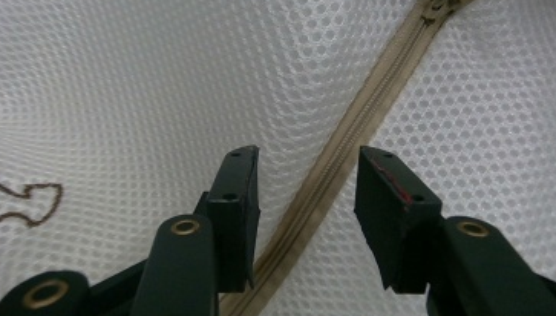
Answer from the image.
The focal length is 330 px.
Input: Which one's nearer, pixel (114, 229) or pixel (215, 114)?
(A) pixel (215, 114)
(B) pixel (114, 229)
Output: (B)
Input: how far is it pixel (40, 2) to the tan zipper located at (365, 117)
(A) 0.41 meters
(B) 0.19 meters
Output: (B)
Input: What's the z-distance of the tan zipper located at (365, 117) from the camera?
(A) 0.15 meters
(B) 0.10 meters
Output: (A)
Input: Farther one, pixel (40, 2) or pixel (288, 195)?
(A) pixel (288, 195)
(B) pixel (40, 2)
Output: (B)
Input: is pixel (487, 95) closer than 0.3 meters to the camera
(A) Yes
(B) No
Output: (A)
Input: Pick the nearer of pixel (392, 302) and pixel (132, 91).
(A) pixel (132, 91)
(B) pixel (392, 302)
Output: (B)
